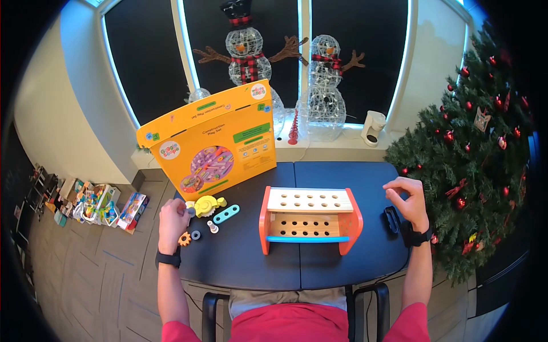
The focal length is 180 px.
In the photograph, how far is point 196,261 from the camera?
1.583 ft

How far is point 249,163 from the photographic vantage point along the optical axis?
628mm

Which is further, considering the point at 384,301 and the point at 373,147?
the point at 373,147

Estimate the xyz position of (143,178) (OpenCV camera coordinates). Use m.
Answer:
(-1.374, 0.028, 1.514)

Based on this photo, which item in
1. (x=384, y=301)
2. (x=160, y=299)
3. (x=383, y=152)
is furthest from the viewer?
(x=383, y=152)

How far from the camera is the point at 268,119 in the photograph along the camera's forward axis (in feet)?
1.78

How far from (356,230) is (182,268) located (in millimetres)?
537

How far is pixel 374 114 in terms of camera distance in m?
1.12

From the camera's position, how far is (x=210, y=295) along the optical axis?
1.362 ft

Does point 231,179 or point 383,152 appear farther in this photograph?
point 383,152

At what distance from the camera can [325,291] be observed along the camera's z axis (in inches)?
18.19

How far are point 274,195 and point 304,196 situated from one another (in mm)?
82

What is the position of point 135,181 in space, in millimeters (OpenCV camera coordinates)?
(-1391, 57, 1396)

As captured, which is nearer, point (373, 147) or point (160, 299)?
point (160, 299)

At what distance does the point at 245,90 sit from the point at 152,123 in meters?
0.27

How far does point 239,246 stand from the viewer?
51.9 cm

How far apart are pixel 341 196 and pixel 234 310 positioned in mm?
492

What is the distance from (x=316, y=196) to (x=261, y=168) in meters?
0.28

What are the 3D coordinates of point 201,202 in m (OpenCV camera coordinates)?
(-0.247, 0.095, 0.577)

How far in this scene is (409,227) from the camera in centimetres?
30.8

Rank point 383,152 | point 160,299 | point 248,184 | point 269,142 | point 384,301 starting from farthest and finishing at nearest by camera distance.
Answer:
point 383,152 > point 248,184 > point 269,142 > point 384,301 > point 160,299

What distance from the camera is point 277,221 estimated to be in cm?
54.6

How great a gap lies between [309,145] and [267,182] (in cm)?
73.3
